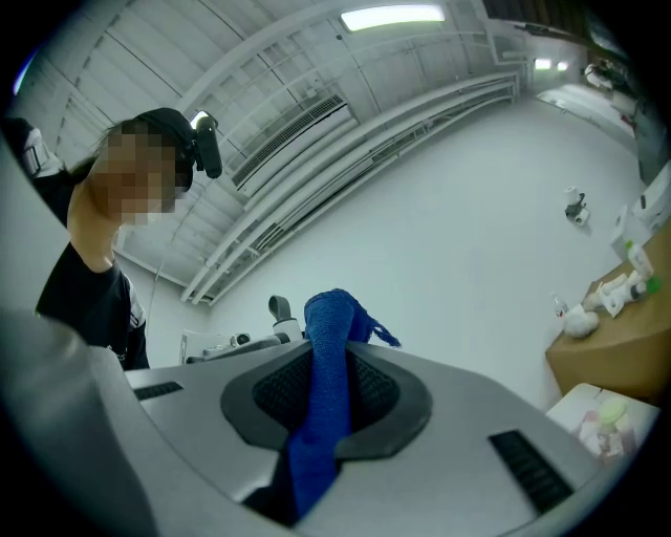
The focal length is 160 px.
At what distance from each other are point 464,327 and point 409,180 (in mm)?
1276

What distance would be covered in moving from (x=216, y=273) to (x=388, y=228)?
206.2cm

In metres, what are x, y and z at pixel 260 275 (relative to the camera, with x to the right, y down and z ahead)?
(-0.877, 0.140, 1.815)

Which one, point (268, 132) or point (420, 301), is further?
point (268, 132)

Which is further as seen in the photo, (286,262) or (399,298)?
(286,262)

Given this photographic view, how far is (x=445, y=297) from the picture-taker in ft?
2.525

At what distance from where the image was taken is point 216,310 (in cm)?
209.1

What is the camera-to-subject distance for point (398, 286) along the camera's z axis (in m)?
0.948

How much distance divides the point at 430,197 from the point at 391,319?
38.95 inches

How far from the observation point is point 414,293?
0.877 m

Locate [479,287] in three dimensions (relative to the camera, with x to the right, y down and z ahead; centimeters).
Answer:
(80.4, 13.3, 68.0)

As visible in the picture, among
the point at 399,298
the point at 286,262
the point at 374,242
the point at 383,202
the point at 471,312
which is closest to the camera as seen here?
the point at 471,312

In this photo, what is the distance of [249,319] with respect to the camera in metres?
1.583

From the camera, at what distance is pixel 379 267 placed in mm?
1084

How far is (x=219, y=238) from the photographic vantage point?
6.023 feet

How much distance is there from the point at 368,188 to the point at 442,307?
1304 mm

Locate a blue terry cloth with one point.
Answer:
(324, 399)

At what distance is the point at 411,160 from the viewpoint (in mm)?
1395
